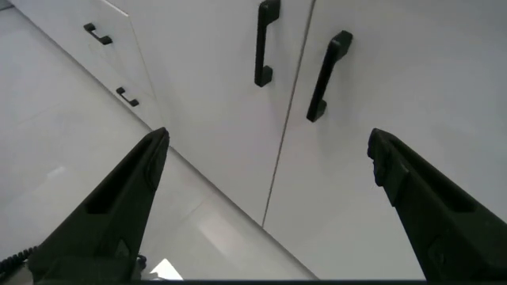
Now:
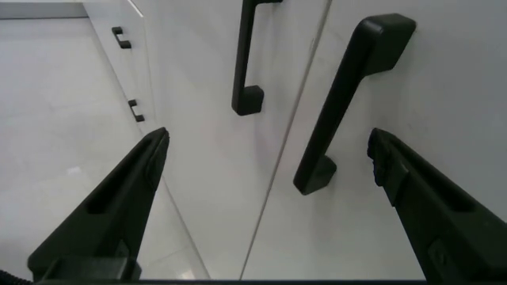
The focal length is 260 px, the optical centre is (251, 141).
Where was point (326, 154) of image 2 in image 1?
[322, 99]
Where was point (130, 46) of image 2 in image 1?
[111, 41]
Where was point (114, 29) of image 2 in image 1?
[87, 26]
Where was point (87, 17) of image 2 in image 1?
[12, 7]
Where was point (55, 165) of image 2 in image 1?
[66, 165]
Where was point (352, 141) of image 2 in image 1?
[332, 87]
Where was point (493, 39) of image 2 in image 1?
[378, 43]
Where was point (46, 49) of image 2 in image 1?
out of view
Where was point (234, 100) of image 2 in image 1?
[256, 76]
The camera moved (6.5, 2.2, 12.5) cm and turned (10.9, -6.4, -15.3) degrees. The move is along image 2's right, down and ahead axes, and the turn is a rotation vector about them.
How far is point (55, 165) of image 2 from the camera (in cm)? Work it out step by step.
In image 1: (66, 165)
Lens distortion: small
Without the rotation = (66, 165) rotated by (-10.9, 6.4, 15.3) degrees = (98, 168)
Disparity in x = 98 - 55 = 43 px
Pixels from centre = 98 - 251 = -153 px
Depth = (focal length * move right - pixels from centre * move ahead) / disparity = (260 * 6.5 - (-153) * 12.5) / 43 = (1690 - (-1912.5)) / 43 = 3602.5 / 43 = 83.8 cm
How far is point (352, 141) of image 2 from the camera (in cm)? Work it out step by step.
In image 1: (332, 87)
Lens distortion: small
Without the rotation = (332, 87) rotated by (-10.9, 6.4, 15.3) degrees = (369, 163)
Disparity in y = 163 - 141 = 22 px
Pixels from centre = 163 - 141 = 22 px
Depth = (focal length * move down - pixels from centre * move ahead) / disparity = (260 * 2.2 - 22 * 12.5) / 22 = (572 - 275) / 22 = 297 / 22 = 13.5 cm
